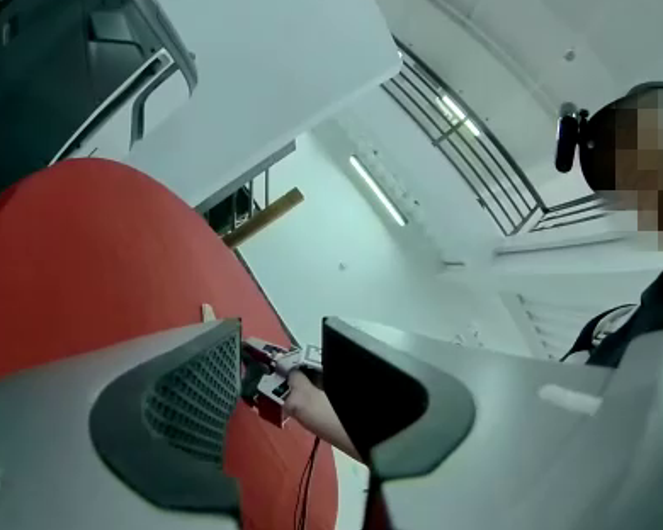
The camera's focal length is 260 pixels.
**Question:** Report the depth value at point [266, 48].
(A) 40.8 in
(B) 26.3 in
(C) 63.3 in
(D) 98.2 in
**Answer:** (A)

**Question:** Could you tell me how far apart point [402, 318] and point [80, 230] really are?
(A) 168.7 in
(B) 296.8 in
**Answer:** (A)

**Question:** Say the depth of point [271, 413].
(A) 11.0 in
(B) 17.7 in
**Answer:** (B)

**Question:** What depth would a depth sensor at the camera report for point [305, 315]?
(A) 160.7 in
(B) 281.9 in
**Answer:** (A)

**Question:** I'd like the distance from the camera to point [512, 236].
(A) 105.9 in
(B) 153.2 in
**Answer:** (A)

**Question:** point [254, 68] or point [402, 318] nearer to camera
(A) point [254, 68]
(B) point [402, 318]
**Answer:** (A)

